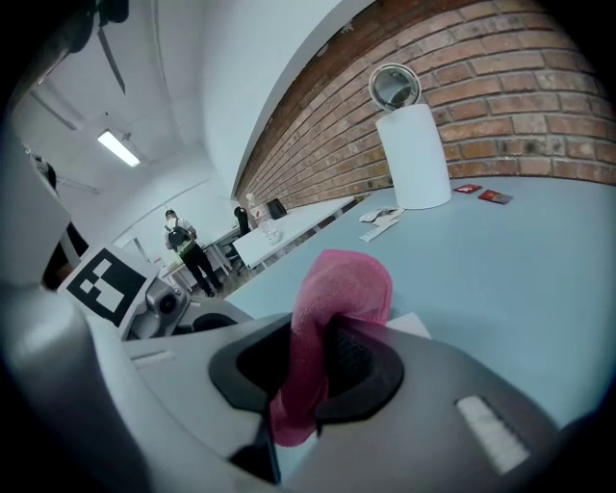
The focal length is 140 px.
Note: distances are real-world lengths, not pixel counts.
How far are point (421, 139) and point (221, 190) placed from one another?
3.72 m

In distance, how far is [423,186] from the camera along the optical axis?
0.831ft

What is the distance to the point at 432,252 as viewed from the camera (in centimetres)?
16.5

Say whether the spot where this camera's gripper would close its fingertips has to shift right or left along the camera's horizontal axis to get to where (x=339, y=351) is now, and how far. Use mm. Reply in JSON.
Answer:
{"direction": "right", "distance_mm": 25}

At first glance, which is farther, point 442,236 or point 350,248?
point 350,248

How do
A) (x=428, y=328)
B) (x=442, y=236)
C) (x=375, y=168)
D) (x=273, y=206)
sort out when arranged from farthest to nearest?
(x=273, y=206) → (x=375, y=168) → (x=442, y=236) → (x=428, y=328)

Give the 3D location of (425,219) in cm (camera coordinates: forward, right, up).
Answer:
(24.0, 22.5, 4.5)

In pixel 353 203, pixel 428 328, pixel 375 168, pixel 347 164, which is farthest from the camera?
pixel 353 203

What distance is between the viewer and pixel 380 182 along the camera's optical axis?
1.846ft

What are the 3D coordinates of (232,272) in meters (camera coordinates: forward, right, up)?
(2.627, -1.530, -0.587)

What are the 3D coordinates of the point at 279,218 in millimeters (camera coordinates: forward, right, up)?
(1091, -237, 183)

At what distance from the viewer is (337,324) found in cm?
8.3

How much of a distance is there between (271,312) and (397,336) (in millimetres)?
188

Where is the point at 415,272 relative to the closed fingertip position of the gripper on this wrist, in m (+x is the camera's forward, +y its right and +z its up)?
(0.049, 0.136, 0.016)

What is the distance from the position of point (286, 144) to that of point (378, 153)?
26.04 inches

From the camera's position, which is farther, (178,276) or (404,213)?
(178,276)

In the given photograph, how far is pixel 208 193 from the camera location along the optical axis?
9.321ft

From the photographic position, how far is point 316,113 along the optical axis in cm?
57.9

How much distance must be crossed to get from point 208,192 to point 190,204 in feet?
1.64

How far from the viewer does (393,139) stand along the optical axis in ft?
0.80

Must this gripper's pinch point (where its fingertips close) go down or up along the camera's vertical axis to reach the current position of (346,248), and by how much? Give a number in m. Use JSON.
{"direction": "up", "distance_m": 0.040}

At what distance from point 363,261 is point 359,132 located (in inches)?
24.91

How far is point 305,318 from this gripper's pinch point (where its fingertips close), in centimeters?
2.0

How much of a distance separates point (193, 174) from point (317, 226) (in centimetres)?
367.7

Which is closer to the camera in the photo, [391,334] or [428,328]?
[391,334]

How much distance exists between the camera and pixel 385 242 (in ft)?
0.79

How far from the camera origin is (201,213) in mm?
2787
